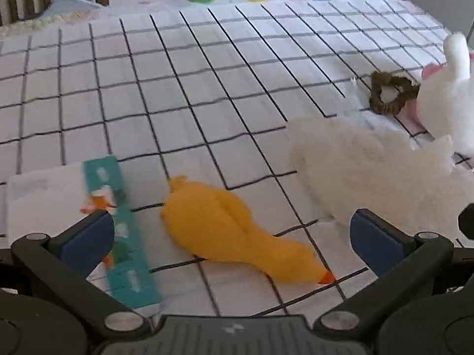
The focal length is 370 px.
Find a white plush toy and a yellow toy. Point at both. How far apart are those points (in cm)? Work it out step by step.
White plush toy: at (467, 97), depth ~ 27.4 cm
Yellow toy: at (207, 219), depth ~ 21.1 cm
Gap in the image plane ~ 23.3 cm
Depth gap = 27.4 - 21.1 = 6.3 cm
Straight-line distance = sqrt(gap in the image plane**2 + depth gap**2) = sqrt(23.3**2 + 6.3**2) = 24.1 cm
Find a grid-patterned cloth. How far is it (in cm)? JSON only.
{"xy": [196, 93], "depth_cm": 34.3}
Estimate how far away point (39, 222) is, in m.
0.201
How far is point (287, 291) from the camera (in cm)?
21.0
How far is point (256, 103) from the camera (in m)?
0.341
